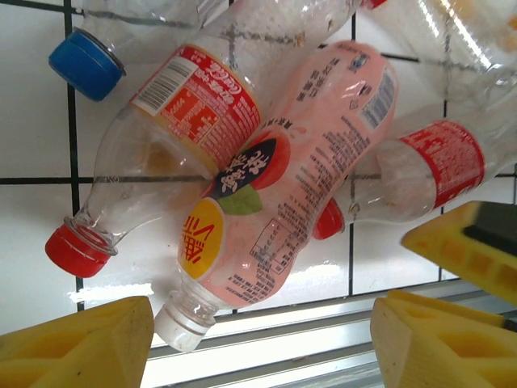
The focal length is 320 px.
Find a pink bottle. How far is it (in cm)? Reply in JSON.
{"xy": [246, 230], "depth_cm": 16.4}
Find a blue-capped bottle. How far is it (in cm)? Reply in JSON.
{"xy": [123, 32], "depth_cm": 19.5}
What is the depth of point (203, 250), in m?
0.17
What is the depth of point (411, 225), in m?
0.28
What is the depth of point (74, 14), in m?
0.19
